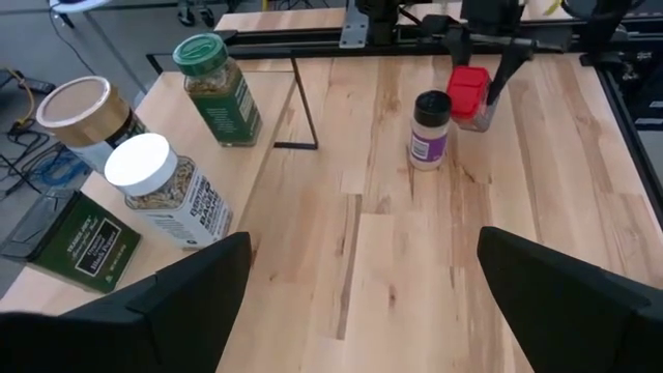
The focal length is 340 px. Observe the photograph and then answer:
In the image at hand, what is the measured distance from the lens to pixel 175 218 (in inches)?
9.60

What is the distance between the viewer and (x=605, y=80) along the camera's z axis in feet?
1.79

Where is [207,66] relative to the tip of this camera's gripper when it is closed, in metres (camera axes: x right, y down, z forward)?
(-0.117, -0.123, 0.173)

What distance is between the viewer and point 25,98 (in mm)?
2283

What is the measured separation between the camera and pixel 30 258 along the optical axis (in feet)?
0.73

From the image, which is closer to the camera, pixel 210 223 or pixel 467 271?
pixel 210 223

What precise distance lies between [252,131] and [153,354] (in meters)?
0.31

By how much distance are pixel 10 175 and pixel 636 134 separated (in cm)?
267.5

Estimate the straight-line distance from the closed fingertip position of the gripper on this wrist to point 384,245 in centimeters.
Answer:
33.5

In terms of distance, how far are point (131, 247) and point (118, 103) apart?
0.414 ft

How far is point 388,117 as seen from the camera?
560 mm

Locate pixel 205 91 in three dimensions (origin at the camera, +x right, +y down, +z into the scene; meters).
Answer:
(-0.116, -0.088, 0.301)

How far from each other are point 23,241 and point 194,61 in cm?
17.9

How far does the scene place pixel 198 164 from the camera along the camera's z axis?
35.7 cm

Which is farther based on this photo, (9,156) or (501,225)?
(9,156)

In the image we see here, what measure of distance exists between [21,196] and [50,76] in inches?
45.06

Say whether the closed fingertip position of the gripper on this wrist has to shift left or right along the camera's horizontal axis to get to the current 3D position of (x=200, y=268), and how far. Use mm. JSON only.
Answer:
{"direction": "left", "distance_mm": 41}

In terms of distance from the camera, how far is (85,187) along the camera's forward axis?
0.36 metres

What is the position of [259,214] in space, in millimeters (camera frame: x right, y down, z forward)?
(-108, 37, 486)

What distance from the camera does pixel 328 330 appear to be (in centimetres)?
38.6

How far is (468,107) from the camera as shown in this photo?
426 mm

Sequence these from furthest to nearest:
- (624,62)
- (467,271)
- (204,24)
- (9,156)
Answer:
(204,24)
(9,156)
(624,62)
(467,271)

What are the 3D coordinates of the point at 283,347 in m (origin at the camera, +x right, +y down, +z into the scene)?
(-0.058, 0.180, 0.381)

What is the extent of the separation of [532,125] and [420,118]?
0.725ft

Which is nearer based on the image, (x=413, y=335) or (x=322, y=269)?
(x=413, y=335)

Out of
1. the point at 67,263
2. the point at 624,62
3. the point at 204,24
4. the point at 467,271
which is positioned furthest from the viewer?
the point at 204,24

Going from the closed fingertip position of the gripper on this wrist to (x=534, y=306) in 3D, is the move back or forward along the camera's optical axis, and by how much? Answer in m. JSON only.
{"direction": "back", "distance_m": 0.029}
